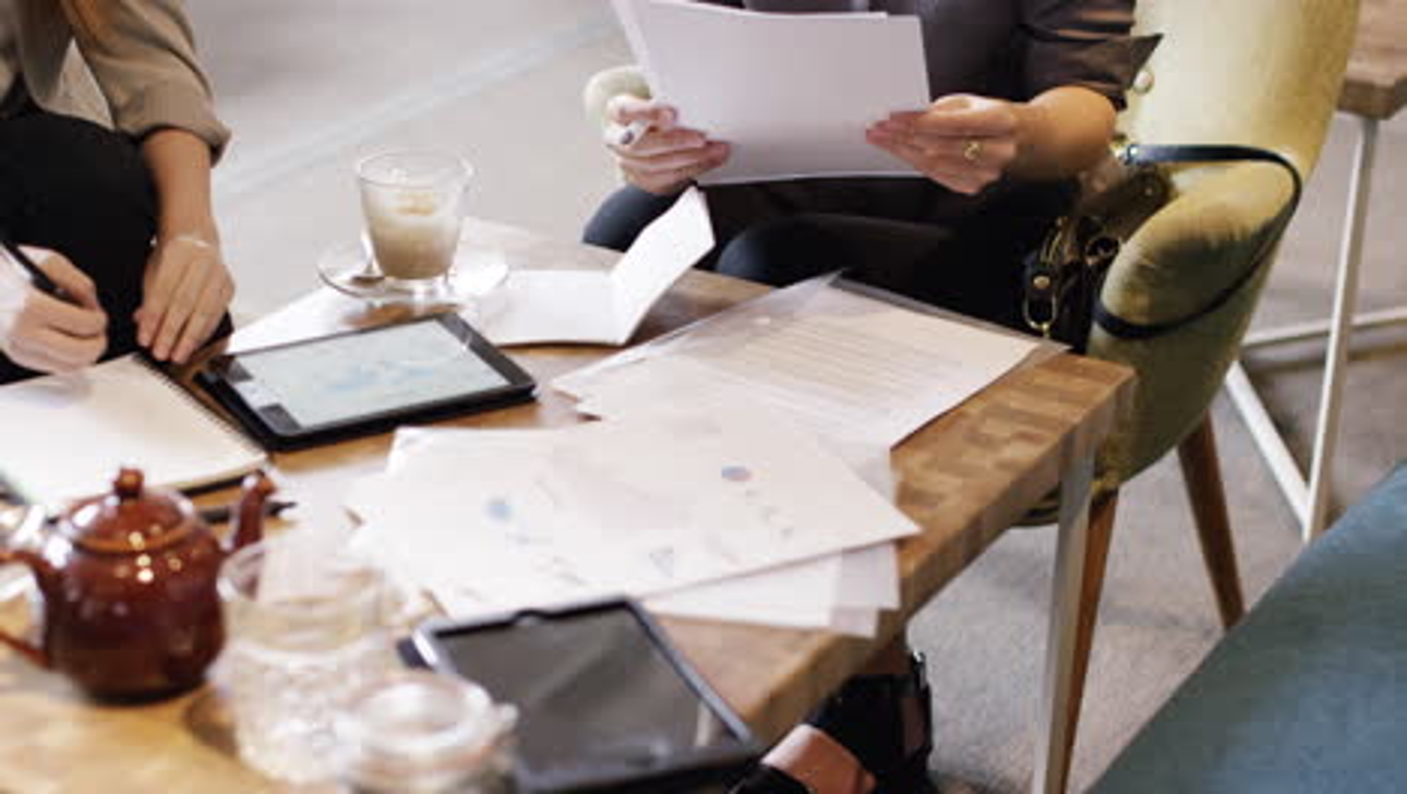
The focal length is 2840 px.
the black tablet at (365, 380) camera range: 6 feet.
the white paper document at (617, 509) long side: 1 foot.
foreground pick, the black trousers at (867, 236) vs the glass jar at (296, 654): The glass jar.
